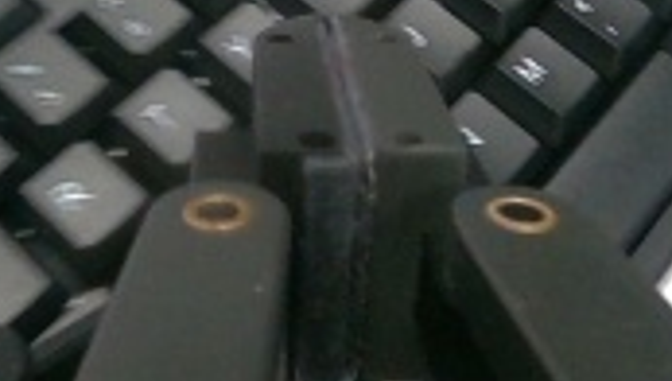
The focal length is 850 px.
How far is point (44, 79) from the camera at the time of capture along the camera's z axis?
0.427 ft

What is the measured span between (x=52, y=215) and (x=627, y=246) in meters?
0.090

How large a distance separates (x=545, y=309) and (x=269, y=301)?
0.021 m

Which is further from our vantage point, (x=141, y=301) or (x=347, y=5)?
(x=347, y=5)

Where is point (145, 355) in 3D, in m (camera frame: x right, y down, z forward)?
(-0.014, 0.012, 0.060)

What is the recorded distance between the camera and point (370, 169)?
0.084m

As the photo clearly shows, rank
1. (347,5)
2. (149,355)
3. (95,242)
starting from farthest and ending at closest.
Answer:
1. (347,5)
2. (95,242)
3. (149,355)

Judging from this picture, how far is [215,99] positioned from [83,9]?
2.7 cm

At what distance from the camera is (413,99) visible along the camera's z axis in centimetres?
9.3

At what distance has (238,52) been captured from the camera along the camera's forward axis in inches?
5.41

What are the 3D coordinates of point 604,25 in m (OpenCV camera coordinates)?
(0.047, -0.029, 0.154)

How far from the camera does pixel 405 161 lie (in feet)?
0.276

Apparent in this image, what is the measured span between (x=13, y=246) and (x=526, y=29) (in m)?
0.096

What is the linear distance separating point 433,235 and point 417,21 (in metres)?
0.070

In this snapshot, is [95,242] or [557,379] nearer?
[557,379]

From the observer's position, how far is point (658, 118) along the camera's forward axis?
0.485ft

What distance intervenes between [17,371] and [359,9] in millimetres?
100

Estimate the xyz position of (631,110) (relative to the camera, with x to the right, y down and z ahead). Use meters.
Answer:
(0.050, -0.014, 0.148)

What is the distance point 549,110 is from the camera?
14.4cm

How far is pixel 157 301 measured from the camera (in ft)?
0.213

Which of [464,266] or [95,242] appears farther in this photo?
[95,242]

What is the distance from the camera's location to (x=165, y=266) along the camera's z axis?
2.71 inches

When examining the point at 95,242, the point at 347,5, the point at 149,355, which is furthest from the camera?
the point at 347,5
